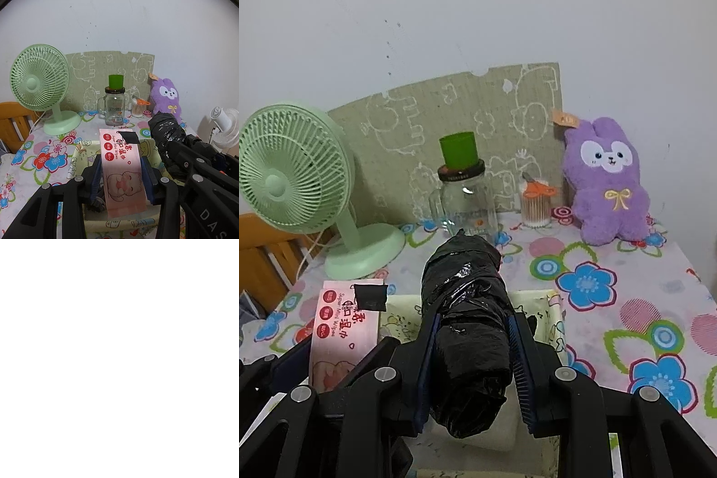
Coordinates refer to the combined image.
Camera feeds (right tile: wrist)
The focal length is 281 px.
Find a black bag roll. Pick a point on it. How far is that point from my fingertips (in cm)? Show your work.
Where the fingertips would meet: at (477, 327), depth ≈ 12.9 cm
Black bag roll: at (465, 330), depth ≈ 10.1 cm
Forward = object depth − fingertip depth = 10.1 − 12.9 = -2.8 cm
Right of the fingertips ≈ -0.4 cm
Down from the fingertips ≈ -0.7 cm
Distance = √(forward² + right² + down²) = √((-2.8)² + (-0.4)² + (-0.7)²) = 2.9 cm
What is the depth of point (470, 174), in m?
0.386
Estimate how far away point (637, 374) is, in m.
0.227
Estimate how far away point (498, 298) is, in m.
0.125
